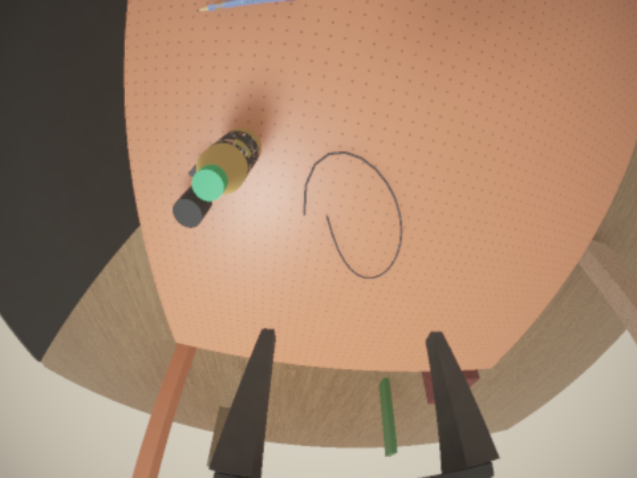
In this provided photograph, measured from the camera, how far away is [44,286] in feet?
1.462

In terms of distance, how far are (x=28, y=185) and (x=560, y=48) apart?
0.945 metres

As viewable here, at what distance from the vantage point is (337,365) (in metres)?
0.583

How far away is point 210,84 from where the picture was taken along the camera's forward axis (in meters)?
0.274

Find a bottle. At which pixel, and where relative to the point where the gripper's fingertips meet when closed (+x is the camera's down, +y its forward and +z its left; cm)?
[226,163], offset (-10.7, 12.6, 9.7)

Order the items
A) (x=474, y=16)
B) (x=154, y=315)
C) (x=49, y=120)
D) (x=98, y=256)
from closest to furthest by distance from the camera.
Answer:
(x=474, y=16), (x=49, y=120), (x=98, y=256), (x=154, y=315)

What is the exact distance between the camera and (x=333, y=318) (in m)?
0.487

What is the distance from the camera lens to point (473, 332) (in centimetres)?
51.7

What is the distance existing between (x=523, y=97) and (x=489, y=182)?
126 mm

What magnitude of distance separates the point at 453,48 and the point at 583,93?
223 millimetres

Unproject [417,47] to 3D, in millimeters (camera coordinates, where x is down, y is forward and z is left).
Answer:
(-206, 246, -106)

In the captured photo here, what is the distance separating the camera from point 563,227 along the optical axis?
1.195ft

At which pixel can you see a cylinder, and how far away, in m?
(190, 209), 0.324 m

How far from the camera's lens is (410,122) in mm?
296

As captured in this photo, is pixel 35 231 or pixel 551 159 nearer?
pixel 551 159

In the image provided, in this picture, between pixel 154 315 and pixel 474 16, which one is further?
pixel 154 315

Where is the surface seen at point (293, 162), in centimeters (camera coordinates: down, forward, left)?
(-9.1, 33.0, 2.9)

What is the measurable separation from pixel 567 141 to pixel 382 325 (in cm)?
44.0

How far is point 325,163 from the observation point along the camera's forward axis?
1.082 ft

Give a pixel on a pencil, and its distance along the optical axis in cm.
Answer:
[235, 4], 21.7 cm
